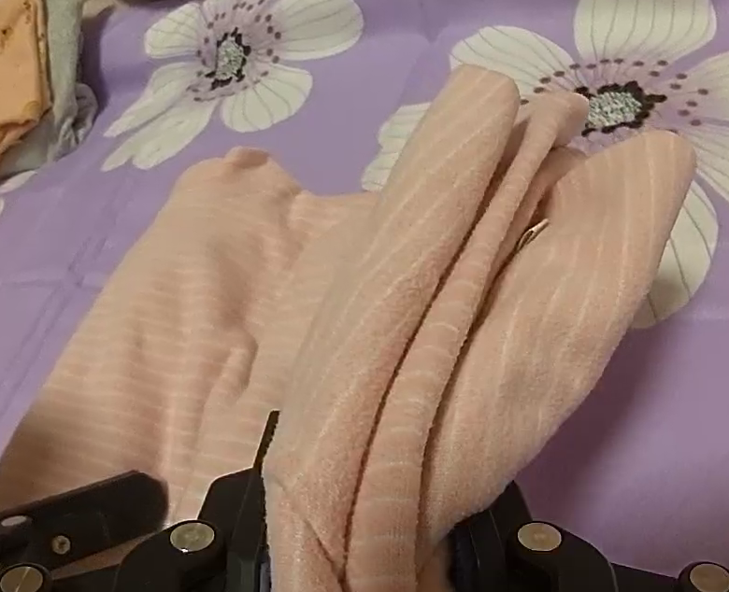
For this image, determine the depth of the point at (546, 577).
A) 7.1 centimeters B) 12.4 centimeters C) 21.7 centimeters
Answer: A
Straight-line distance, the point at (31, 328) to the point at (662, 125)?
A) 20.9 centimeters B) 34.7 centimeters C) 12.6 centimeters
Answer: B
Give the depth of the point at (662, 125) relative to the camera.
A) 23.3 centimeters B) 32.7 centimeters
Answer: A
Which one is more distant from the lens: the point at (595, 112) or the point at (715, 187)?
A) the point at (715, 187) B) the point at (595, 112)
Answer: B
